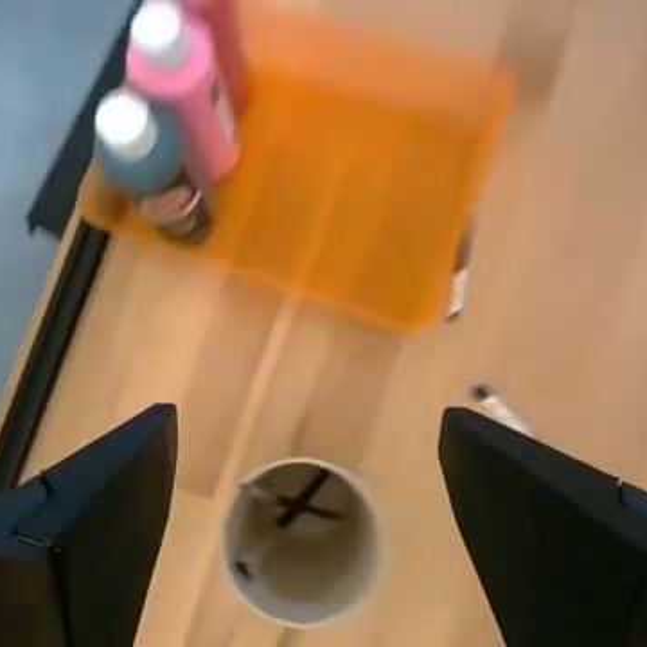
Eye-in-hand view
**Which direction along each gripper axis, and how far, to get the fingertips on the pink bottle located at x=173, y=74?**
left: 55 mm, up: 78 mm, forward: 250 mm

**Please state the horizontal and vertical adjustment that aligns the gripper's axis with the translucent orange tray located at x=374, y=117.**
right: 82 mm, up: 56 mm

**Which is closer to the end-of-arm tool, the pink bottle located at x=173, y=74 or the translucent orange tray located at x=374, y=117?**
the pink bottle

